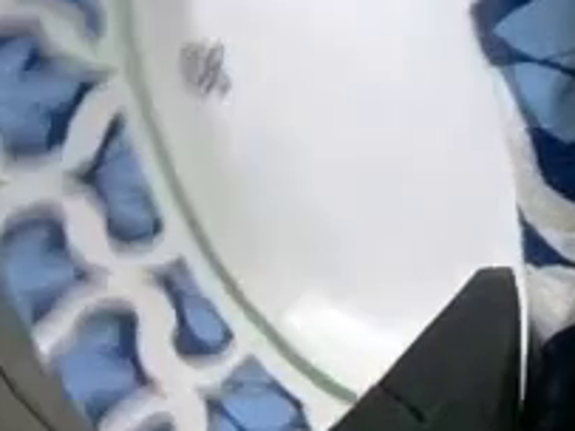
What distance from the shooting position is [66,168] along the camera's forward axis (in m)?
0.20

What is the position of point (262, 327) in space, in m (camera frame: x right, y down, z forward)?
(-0.004, 0.022, 0.190)

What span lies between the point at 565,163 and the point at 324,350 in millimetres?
106

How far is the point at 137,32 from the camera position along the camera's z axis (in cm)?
18.8

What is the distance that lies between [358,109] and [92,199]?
0.210ft

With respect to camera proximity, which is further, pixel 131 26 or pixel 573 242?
pixel 131 26

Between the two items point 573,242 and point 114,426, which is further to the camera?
point 114,426

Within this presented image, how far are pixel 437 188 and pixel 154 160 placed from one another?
6.7 cm

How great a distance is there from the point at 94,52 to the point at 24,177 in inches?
1.12

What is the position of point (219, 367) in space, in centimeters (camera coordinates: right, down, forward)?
(-1.2, 3.0, 19.0)

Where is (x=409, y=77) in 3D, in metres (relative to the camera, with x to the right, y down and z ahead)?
(0.020, -0.023, 0.150)

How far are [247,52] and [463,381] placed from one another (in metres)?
0.11

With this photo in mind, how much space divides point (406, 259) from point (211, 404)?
0.05 m

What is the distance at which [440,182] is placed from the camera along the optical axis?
0.15 metres

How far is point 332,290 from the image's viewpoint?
0.583 ft

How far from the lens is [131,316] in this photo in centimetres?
19.4

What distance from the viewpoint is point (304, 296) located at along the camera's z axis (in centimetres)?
18.3

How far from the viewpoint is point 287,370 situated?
0.18m

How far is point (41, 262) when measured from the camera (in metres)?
0.19

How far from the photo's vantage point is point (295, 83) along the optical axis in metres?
0.17
